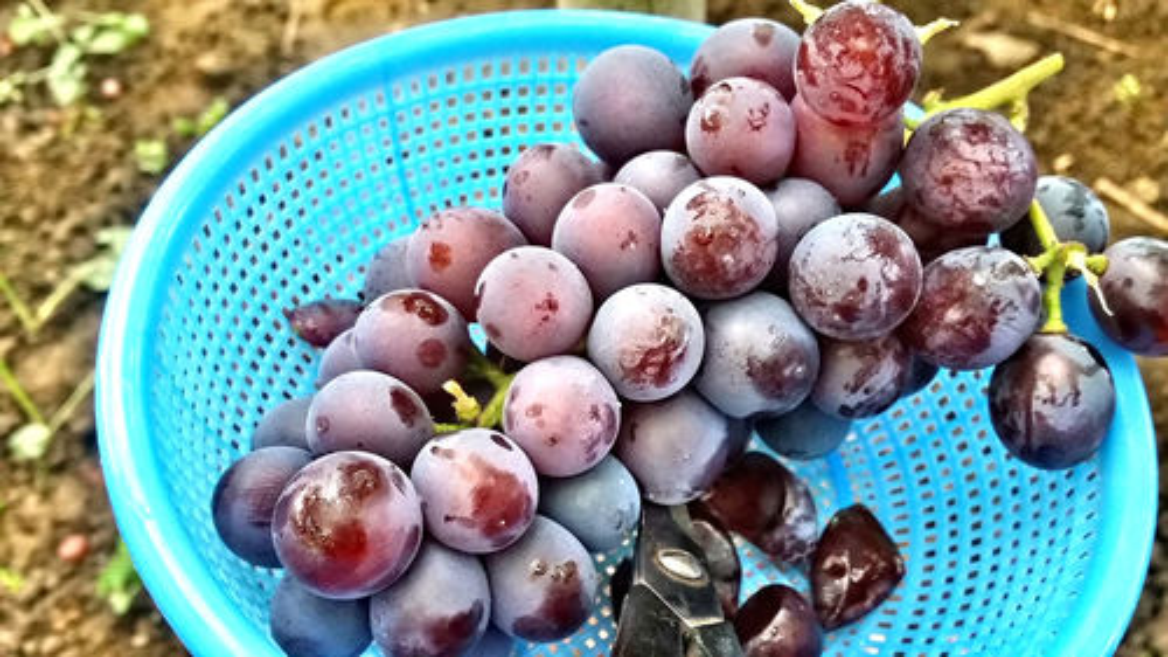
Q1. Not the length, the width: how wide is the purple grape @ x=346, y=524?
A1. roughly 2.4 centimeters

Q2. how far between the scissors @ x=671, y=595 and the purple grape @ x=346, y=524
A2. roughly 6.8 centimeters

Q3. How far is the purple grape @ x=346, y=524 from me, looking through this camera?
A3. roughly 30.0 centimeters

